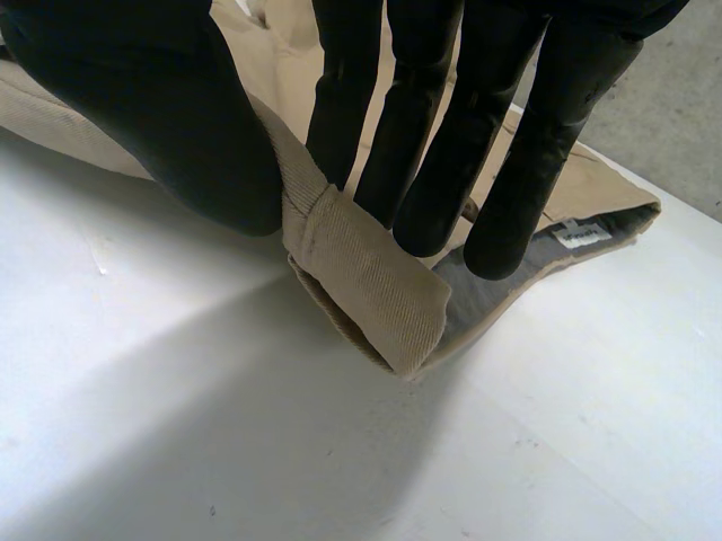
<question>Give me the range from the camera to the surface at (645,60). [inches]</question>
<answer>21.2 in</answer>
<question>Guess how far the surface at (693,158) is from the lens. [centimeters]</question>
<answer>54.5 cm</answer>
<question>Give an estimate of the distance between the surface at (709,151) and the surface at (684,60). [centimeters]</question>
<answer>11.3 cm</answer>
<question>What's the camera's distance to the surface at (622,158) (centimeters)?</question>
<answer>58.7 cm</answer>
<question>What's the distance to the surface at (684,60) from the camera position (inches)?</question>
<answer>20.4 in</answer>
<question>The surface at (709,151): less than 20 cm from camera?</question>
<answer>no</answer>
